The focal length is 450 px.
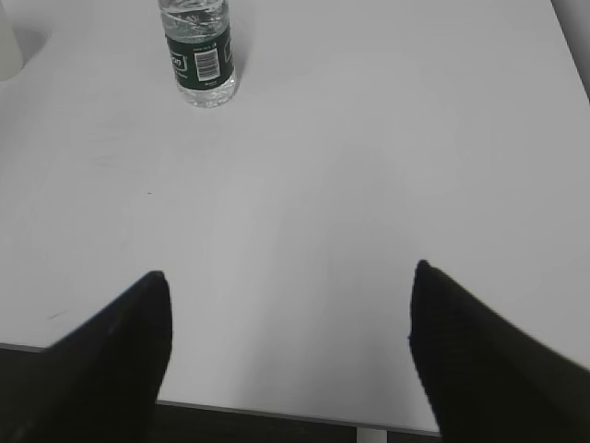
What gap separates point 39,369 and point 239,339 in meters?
0.262

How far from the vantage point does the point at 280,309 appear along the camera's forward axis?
34.0cm

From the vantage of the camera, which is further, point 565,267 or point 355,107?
point 355,107

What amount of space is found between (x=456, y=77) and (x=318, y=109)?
16.1 centimetres

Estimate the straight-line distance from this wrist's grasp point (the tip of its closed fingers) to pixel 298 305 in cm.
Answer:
22.8

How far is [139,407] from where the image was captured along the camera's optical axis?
9.8cm

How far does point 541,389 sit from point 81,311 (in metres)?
0.335

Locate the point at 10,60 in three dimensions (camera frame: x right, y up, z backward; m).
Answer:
(-0.301, 0.151, -0.479)

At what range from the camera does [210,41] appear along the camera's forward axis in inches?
15.64

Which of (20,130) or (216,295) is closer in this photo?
(216,295)

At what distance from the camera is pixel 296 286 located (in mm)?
351

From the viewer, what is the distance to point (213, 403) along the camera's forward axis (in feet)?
0.995

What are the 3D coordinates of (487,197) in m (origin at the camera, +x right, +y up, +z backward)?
(0.170, 0.007, -0.406)

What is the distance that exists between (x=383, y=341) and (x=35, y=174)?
32.9 centimetres

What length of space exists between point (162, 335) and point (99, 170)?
33.9 centimetres

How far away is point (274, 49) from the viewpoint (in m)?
0.516

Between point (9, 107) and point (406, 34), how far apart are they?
0.435 metres

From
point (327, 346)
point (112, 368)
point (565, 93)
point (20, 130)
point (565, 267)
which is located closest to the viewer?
point (112, 368)

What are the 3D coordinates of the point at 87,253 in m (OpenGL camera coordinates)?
(-0.167, -0.039, -0.362)

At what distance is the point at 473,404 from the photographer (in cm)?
8.7

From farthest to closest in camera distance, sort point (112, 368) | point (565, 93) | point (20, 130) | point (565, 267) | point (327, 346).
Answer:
point (565, 93)
point (20, 130)
point (565, 267)
point (327, 346)
point (112, 368)

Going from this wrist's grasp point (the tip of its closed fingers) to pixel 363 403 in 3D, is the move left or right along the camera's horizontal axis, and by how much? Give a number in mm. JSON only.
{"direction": "right", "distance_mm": 46}

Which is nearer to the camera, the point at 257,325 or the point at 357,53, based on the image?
the point at 257,325

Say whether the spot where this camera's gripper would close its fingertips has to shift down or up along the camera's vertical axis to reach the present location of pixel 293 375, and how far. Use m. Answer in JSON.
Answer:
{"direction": "down", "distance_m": 0.093}

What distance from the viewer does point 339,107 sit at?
0.466m

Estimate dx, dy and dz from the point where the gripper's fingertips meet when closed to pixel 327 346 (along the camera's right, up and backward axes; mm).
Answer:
(23, -77, -205)

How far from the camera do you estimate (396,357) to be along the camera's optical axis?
324mm
